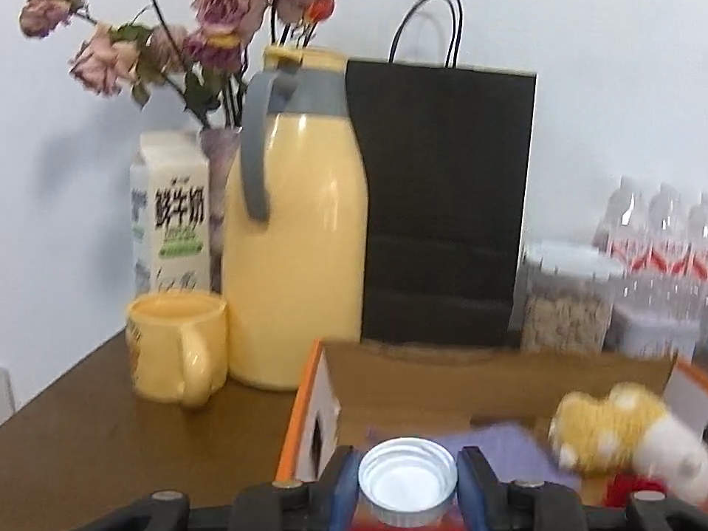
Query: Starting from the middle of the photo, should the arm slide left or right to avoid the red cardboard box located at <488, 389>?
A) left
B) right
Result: A)
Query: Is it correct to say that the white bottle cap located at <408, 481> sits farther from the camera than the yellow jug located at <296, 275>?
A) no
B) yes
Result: A)
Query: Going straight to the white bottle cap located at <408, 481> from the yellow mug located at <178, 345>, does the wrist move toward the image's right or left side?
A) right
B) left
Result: A)
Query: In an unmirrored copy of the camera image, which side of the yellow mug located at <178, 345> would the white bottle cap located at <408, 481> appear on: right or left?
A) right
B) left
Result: A)
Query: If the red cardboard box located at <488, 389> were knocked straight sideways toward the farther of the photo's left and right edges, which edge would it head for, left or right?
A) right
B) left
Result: B)
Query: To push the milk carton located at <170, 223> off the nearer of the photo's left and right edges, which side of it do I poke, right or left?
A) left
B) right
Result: B)
